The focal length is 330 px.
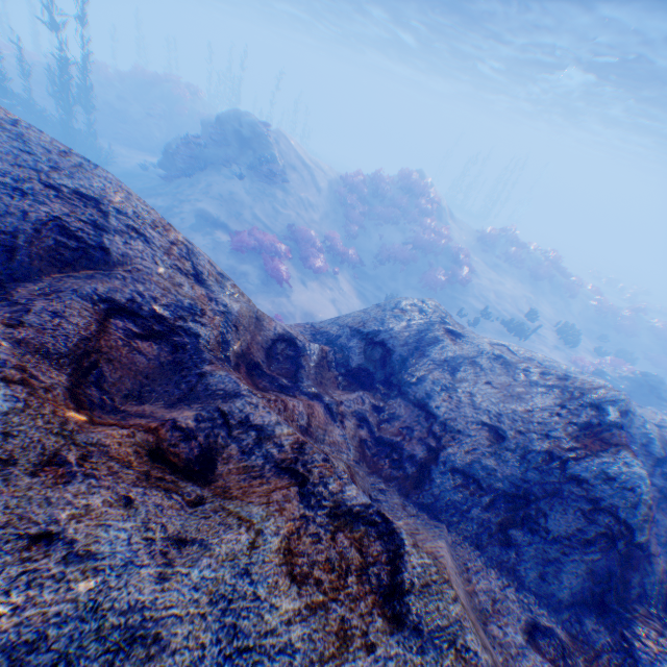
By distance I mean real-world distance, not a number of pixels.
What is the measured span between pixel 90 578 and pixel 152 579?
0.25 m

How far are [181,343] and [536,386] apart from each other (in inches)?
230

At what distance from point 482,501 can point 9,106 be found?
22.8 m

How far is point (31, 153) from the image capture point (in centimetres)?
317

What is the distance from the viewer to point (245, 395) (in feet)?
10.7

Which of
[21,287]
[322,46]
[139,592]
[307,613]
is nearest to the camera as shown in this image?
[139,592]

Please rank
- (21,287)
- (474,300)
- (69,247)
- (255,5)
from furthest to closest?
(255,5), (474,300), (69,247), (21,287)

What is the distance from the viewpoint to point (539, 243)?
144ft

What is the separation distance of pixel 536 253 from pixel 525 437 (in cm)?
2265

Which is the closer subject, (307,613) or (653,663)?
(307,613)

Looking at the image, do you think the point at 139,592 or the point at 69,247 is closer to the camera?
the point at 139,592

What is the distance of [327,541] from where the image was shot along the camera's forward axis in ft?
7.41

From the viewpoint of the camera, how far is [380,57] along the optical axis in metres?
41.2

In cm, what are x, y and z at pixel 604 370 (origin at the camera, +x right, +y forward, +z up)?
(1126, 1383, -153)

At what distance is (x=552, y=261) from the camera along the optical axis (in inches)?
883

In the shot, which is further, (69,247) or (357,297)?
(357,297)

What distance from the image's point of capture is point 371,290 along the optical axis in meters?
17.5

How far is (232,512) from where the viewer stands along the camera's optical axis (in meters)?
2.11

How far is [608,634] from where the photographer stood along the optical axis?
3.02 m

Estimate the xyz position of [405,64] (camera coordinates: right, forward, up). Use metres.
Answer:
(8.54, 39.34, 31.78)

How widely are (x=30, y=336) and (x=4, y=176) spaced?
1.64m

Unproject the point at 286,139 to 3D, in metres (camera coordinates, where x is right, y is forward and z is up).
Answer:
(-2.57, 18.05, 10.52)

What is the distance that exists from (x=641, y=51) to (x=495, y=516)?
23537 millimetres
